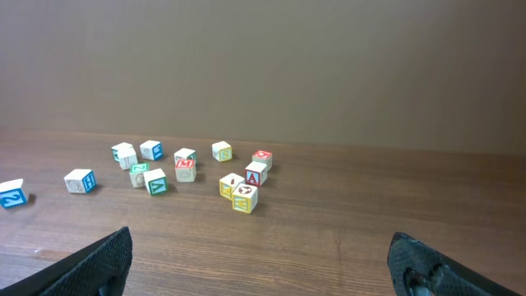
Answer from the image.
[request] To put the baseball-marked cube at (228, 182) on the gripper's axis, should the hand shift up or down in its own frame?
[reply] You'd move down.
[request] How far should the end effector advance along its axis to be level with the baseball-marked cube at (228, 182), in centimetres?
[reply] About 29.1 centimetres.
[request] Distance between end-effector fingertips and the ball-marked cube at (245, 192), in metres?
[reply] Distance is 0.306 metres.
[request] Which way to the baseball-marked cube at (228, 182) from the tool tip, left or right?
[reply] Left, judging by the image.
